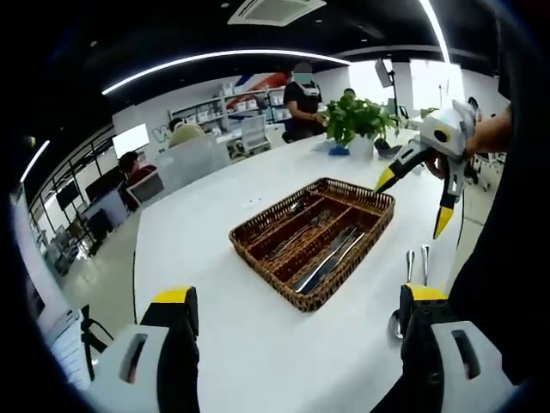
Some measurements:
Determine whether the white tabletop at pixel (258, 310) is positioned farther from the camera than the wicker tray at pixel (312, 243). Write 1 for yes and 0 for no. 0
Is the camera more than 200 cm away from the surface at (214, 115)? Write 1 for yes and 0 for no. 1
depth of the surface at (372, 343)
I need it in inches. 7.7 in
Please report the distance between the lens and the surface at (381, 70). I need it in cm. 144.4 cm
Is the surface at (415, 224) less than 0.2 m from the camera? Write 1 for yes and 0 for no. 0
